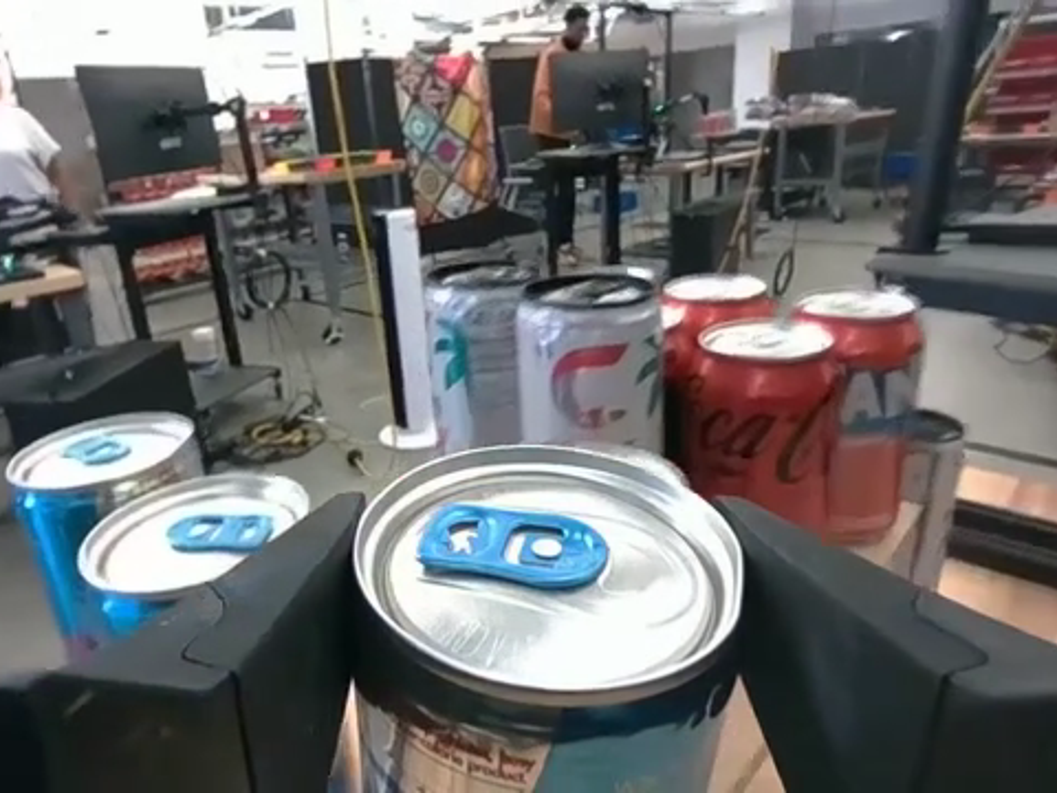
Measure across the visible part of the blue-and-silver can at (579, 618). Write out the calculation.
Physical size ~ 4.4 cm
Edge pixels: (362, 618), (738, 618)
Size in pixels = 738 - 362 = 376 px
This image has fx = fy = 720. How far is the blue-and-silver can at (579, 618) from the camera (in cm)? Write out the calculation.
Depth = focal length * physical size / size in pixels = 720 * 4.4 / 376 = 8.4 cm
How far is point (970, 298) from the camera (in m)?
0.898
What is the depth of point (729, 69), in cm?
516.1
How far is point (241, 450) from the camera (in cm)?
291.9
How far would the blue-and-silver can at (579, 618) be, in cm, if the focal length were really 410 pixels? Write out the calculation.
Depth = focal length * physical size / size in pixels = 410 * 4.4 / 376 = 4.8 cm
